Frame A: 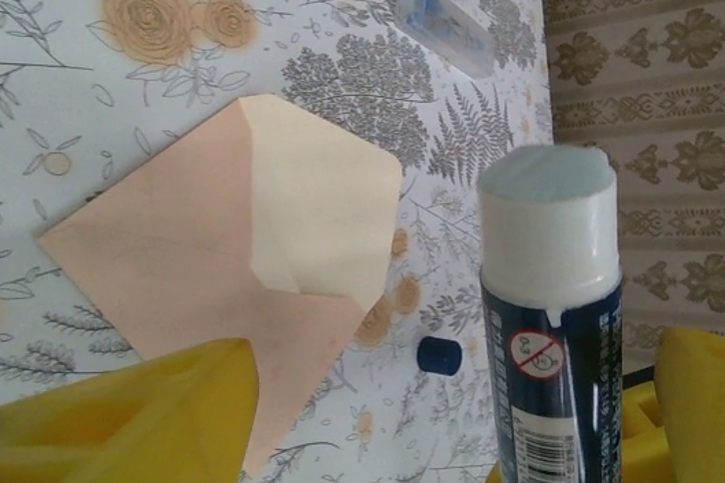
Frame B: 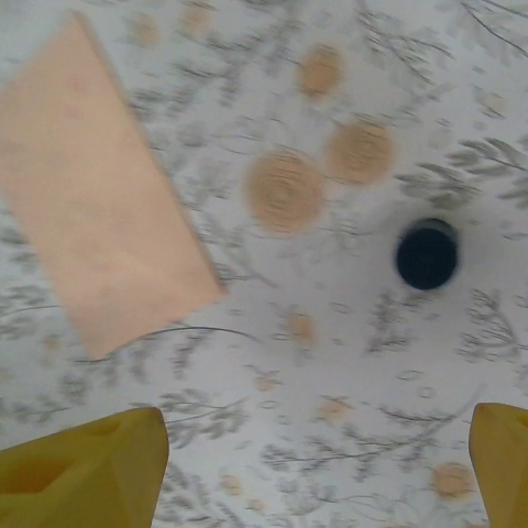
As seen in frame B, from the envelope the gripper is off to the right.
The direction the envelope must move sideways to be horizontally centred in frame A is right.
